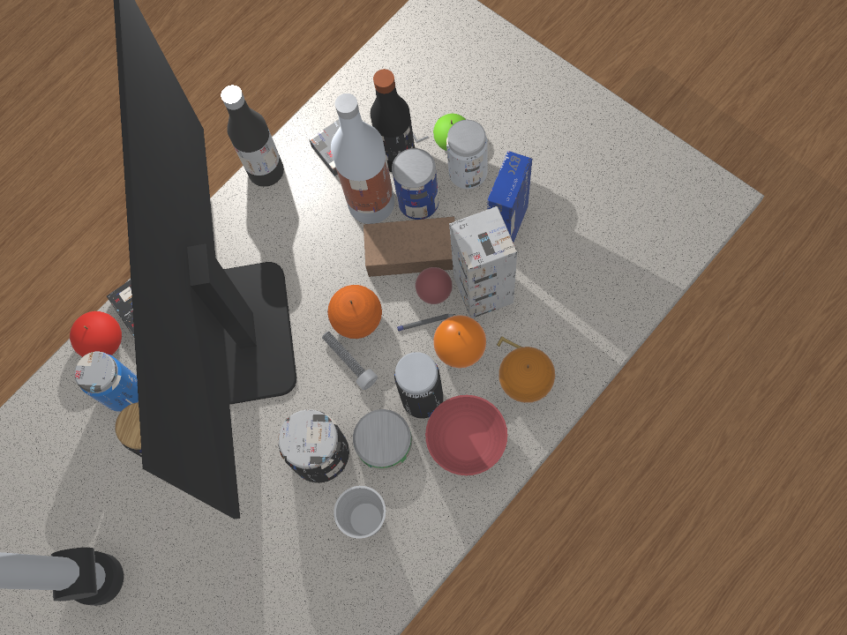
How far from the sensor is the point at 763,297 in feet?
7.36

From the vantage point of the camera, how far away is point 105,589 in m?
1.37

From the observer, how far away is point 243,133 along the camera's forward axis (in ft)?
4.78

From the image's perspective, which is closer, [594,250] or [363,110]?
[594,250]

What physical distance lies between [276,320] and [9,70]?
4.961 ft

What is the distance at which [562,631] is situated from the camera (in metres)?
2.03

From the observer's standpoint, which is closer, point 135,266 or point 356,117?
point 135,266

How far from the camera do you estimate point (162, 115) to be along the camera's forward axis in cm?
126.1

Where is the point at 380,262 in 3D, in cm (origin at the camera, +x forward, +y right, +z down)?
(149.8, -6.5, -8.4)

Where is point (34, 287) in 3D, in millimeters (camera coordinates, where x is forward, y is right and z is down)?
(2362, -938, -71)

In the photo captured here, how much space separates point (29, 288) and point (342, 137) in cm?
131.9

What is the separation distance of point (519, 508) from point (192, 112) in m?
1.12

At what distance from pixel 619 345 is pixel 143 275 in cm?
74.0

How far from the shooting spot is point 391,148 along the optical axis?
1.52 metres

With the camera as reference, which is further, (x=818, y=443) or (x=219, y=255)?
(x=818, y=443)

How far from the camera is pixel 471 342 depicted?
1423 mm

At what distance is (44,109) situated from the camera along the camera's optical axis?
2.53 meters
